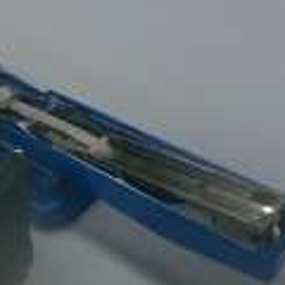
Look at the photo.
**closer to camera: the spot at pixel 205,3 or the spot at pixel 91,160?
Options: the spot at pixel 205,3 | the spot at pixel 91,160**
the spot at pixel 91,160

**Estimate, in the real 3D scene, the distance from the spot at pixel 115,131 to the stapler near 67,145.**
0.7 inches.

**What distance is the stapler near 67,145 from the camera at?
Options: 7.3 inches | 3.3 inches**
7.3 inches

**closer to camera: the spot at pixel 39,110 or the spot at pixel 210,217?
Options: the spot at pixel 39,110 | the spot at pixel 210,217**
the spot at pixel 210,217

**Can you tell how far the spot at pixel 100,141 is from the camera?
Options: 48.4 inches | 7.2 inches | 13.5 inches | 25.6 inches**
7.2 inches

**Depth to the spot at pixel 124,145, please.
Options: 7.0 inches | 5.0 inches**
7.0 inches

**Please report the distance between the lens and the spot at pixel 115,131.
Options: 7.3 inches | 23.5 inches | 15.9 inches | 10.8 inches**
7.3 inches

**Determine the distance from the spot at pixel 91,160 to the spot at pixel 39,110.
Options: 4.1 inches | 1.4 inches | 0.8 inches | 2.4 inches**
1.4 inches

